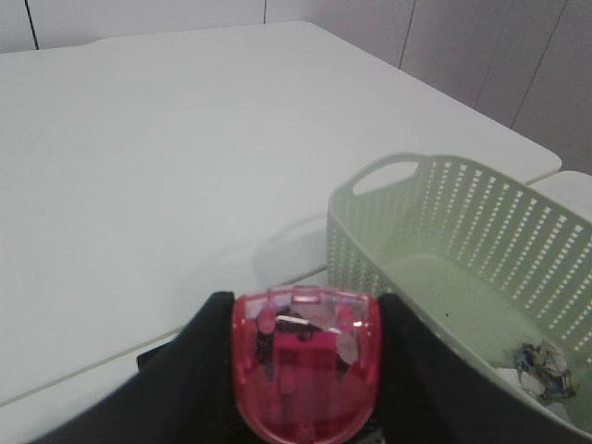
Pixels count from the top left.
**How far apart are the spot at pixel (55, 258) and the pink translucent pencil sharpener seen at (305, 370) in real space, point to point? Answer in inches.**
That's roughly 12.5 inches.

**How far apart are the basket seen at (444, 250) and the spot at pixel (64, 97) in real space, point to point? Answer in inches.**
That's roughly 19.3 inches.

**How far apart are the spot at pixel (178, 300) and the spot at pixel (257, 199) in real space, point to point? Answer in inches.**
That's roughly 5.6 inches.

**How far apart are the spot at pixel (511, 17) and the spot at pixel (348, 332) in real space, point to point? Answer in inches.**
That's roughly 60.9 inches.

